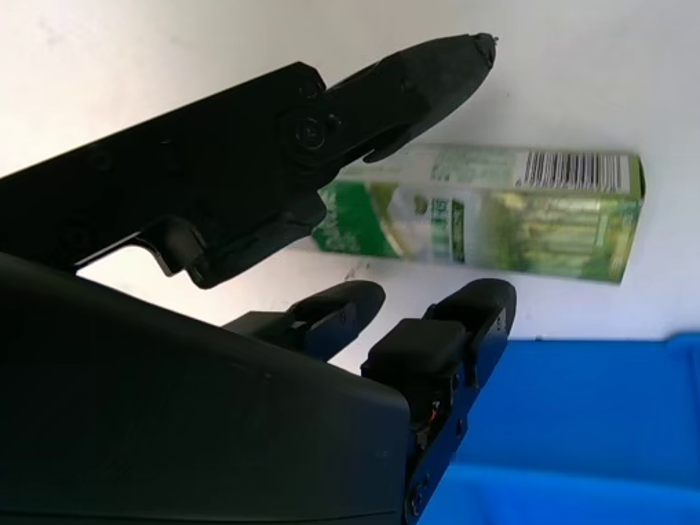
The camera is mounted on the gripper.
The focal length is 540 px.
(1) Point <241, 115> — depth?
A) 0.13 m
B) 0.08 m
C) 0.37 m
D) 0.22 m
Solution: B
(2) How far are the pack seen at <527, 219> and point <342, 206> from each other?
A) 0.09 m
B) 0.06 m
Solution: B
(3) Am I right that point <287, 509> is closer to the camera than the pack seen at <527, 219>, or not?
A) No
B) Yes
Solution: B
(4) Q: distance between point <241, 115> and point <416, 172>?
A) 0.14 m
B) 0.06 m
C) 0.04 m
D) 0.09 m
Solution: D
(5) depth check: point <272, 166> beyond point <372, 210>?
A) Yes
B) No
Solution: B
(6) What's the 3D distance point <287, 509> to point <553, 106>?
A) 0.09 m
B) 0.25 m
C) 0.15 m
D) 0.43 m
Solution: C
(7) Depth estimate for point <342, 206>, please.
A) 0.37 m
B) 0.25 m
C) 0.17 m
D) 0.54 m
Solution: C
(8) Estimate the distance from the camera to point <553, 106>.
A) 0.08 m
B) 0.17 m
Solution: B
